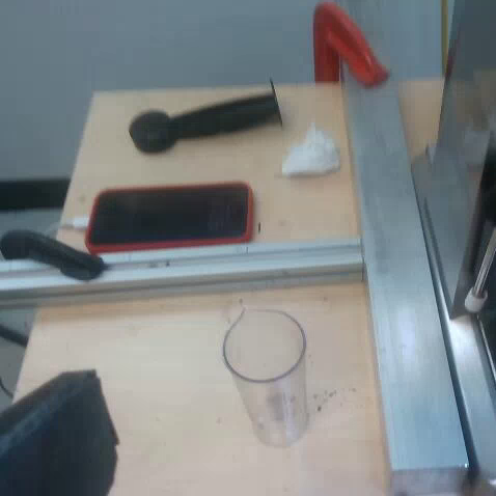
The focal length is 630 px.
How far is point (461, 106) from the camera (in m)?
0.402
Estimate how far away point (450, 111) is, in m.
0.432
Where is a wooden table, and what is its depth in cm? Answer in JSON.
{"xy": [136, 339], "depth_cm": 52.5}
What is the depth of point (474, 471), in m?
0.413
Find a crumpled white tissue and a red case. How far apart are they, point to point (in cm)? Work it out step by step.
Crumpled white tissue: pixel (312, 154), depth ≈ 61.9 cm
Red case: pixel (170, 216), depth ≈ 58.3 cm
Offset in the image plane ≈ 14.5 cm
Depth offset = 61.9 - 58.3 = 3.6 cm
Distance = √(offset in the image plane² + depth offset²) = √(14.5² + 3.6²) = 14.9 cm
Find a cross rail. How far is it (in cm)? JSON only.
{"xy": [186, 266], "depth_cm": 53.4}
